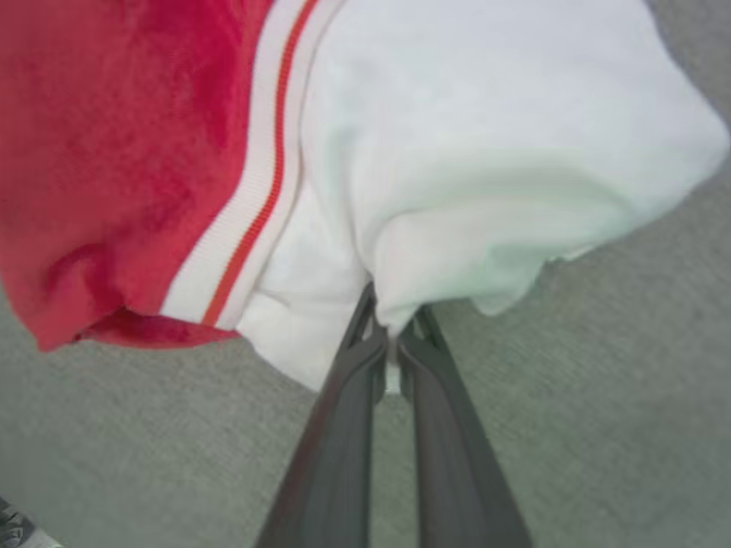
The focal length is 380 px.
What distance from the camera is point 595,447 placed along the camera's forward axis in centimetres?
12.5

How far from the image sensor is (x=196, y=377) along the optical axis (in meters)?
0.130

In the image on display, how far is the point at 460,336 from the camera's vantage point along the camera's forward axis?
4.83 inches

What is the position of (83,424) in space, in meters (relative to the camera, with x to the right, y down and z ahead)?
(-0.102, 0.054, 0.136)

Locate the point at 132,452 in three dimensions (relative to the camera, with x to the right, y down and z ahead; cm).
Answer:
(-8.4, 6.4, 13.5)

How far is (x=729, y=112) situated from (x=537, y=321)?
0.102m

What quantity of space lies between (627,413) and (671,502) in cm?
4.0

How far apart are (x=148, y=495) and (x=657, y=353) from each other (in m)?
0.189

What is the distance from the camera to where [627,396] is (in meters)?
0.124

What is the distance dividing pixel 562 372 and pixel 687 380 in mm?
48

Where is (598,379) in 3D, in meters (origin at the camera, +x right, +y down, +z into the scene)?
(0.081, 0.037, 0.124)

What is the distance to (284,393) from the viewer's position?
12.8 cm

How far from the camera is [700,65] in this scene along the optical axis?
4.64 inches

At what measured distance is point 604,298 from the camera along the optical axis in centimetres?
12.2

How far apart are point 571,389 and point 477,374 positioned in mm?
34

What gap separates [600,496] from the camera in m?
0.127

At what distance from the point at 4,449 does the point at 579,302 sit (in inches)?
8.55

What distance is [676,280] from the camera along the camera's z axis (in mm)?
121
